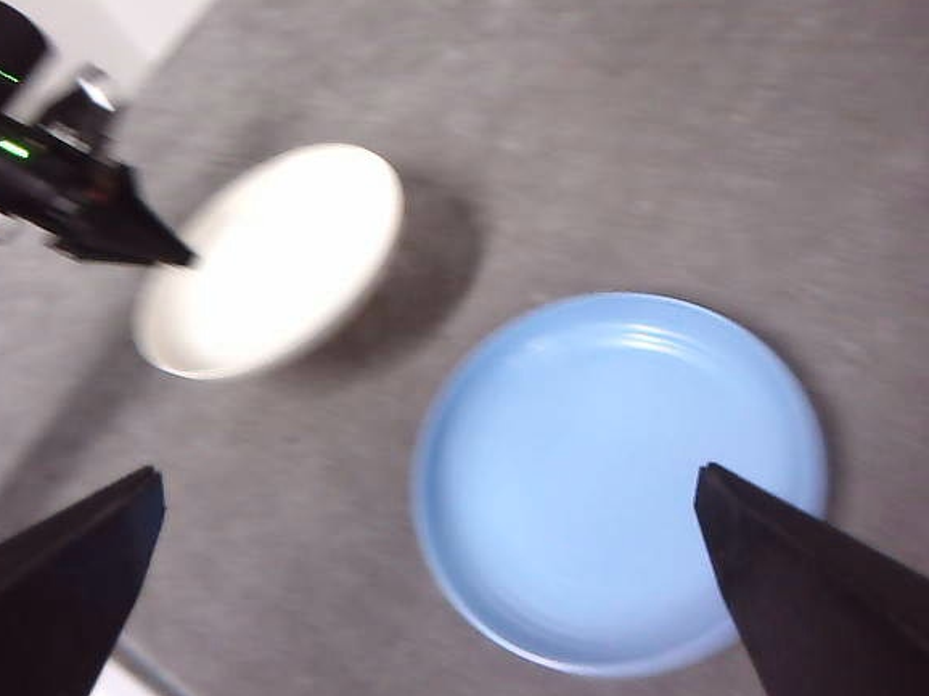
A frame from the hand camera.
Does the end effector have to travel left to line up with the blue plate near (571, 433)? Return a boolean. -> false
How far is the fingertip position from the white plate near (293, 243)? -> Right now, the white plate near (293, 243) is 0.414 m from the gripper tips.
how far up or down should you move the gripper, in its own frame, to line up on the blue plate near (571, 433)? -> The up/down move of the end effector in its own frame that lines it up with the blue plate near (571, 433) is 0.134 m down.
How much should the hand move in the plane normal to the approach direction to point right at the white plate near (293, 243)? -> The alignment correction needed for the white plate near (293, 243) in the tool frame is 0.097 m left and 0.068 m down.
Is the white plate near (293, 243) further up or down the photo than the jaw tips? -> In the photo, the white plate near (293, 243) appears further up.
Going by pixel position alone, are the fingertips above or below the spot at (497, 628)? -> The fingertips appear above the spot at (497, 628) in the camera image.
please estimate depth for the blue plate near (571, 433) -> The estimated depth of the blue plate near (571, 433) from the camera is 0.400 m.
